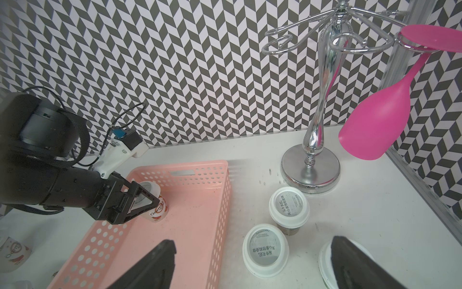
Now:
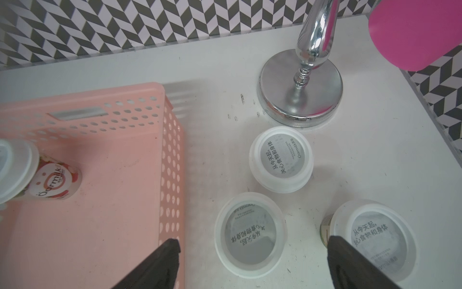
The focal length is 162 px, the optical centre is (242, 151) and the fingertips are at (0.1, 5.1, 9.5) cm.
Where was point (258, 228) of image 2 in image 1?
[270, 248]
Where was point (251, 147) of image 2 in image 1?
[270, 198]
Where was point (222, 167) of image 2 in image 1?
[252, 214]
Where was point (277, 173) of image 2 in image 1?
[285, 214]
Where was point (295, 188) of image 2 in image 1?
[296, 225]
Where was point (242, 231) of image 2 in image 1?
[260, 247]
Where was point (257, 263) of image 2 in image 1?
[266, 266]
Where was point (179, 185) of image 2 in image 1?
[224, 222]
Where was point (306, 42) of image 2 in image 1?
[307, 141]
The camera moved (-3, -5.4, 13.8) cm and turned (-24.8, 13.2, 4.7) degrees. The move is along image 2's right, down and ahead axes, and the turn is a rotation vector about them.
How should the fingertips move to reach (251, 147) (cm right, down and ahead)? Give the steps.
Match in image 1: (270, 198)
Lens distortion: small, but non-square pixels can throw off triangulation
Estimated depth ≈ 19.4 cm
Right of the camera = (x - centre x) · depth / focal length = (251 - 242) · 19.4 / 162 = 1.1 cm
Down from the camera = (y - centre y) · depth / focal length = (147 - 151) · 19.4 / 162 = -0.5 cm
Offset = (right, down, depth) - fingertips = (1.1, -0.5, 19.4) - (0.1, 5.1, 9.5) = (1.0, -5.6, 9.9) cm
Would closing now pinch that exact spot? no
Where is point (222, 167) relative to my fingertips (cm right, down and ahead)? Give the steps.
Match in image 1: (252, 214)
Lens distortion: small, but non-square pixels can throw off triangulation
Estimated depth ≈ 25.1 cm
Right of the camera = (x - centre x) · depth / focal length = (222 - 242) · 25.1 / 162 = -3.1 cm
Down from the camera = (y - centre y) · depth / focal length = (167 - 151) · 25.1 / 162 = 2.5 cm
Offset = (right, down, depth) - fingertips = (-3.1, 2.5, 25.1) - (0.1, 5.1, 9.5) = (-3.2, -2.6, 15.6) cm
Would closing now pinch that exact spot? no
